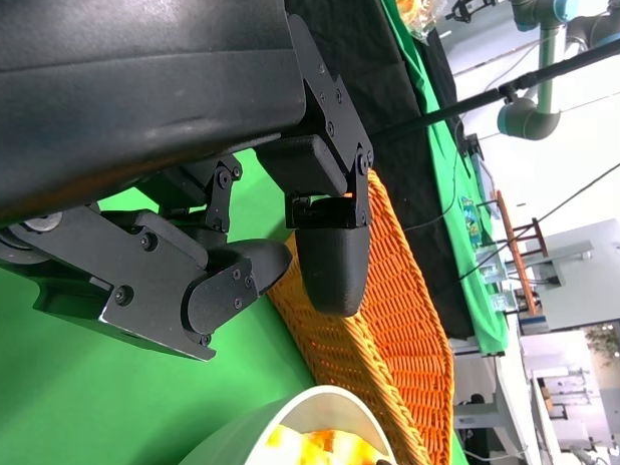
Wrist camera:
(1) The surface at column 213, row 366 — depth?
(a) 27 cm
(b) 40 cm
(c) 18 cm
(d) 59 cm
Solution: a
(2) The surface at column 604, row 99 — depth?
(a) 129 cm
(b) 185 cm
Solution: b
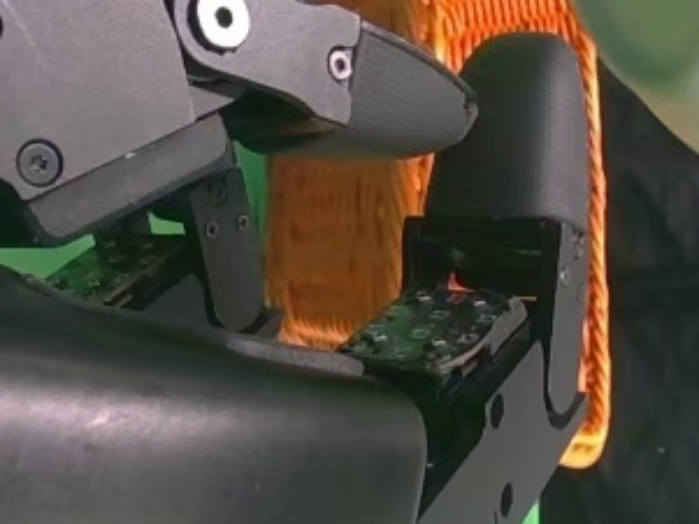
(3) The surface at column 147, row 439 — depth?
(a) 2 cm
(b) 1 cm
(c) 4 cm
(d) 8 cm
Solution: d
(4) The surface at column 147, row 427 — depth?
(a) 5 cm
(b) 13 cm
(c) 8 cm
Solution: c
